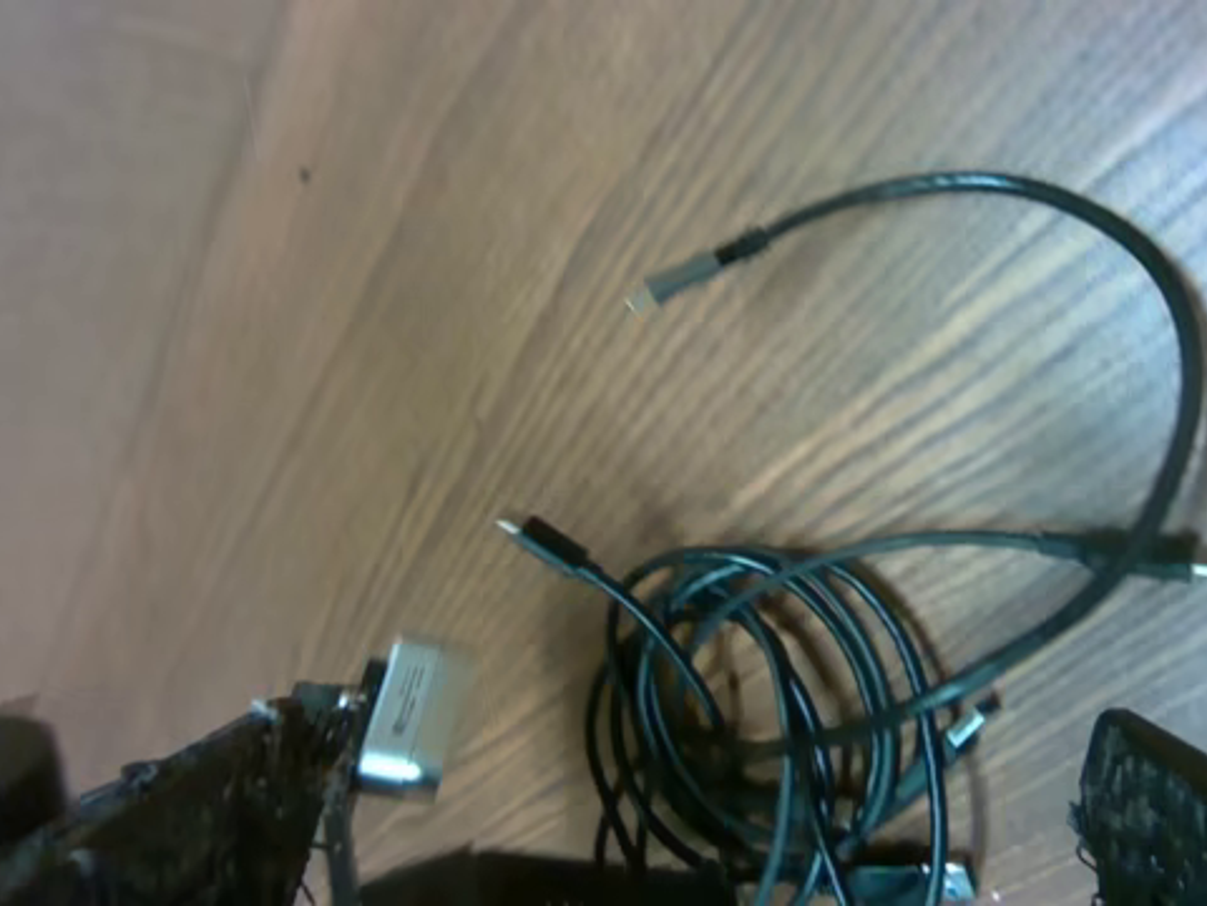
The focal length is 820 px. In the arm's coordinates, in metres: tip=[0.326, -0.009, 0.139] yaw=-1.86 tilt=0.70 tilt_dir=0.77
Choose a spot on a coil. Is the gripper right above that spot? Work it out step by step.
Coil: pixel (775, 693)
Where the gripper would land: (1051, 534)
Offset right in the picture ~ -0.080 m
Offset up in the picture ~ -0.061 m
Picture right, in the arm's axes = (cos(yaw), sin(yaw)) = (cos(-1.86), sin(-1.86)) = (-0.285, -0.958)
Picture up, in the arm's axes = (-sin(yaw), cos(yaw)) = (0.958, -0.285)
Move = offset right * picture right + offset up * picture up = -0.080 * (-0.285, -0.958) + (-0.061) * (0.958, -0.285) = (-0.036, 0.094) m
Goal = tip + move = (0.326, -0.009) + (-0.036, 0.094) = (0.290, 0.085) m
Length of the move = sqrt((-0.036)**2 + 0.094**2) = 0.101 m
Lined up (within 0.02 m)? 0.101 >= 0.02, so no
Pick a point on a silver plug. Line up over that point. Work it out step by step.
Silver plug: pixel (411, 713)
Where the gripper would land: (1051, 534)
Offset right in the picture ~ -0.145 m
Offset up in the picture ~ -0.055 m
Picture right, in the arm's axes = (cos(yaw), sin(yaw)) = (cos(-1.86), sin(-1.86)) = (-0.285, -0.958)
Picture up, in the arm's axes = (-sin(yaw), cos(yaw)) = (0.958, -0.285)
Move = offset right * picture right + offset up * picture up = -0.145 * (-0.285, -0.958) + (-0.055) * (0.958, -0.285) = (-0.011, 0.155) m
Goal = tip + move = (0.326, -0.009) + (-0.011, 0.155) = (0.315, 0.146) m
Length of the move = sqrt((-0.011)**2 + 0.155**2) = 0.155 m
Already lined up (within 0.02 m)? 0.155 >= 0.02, so no
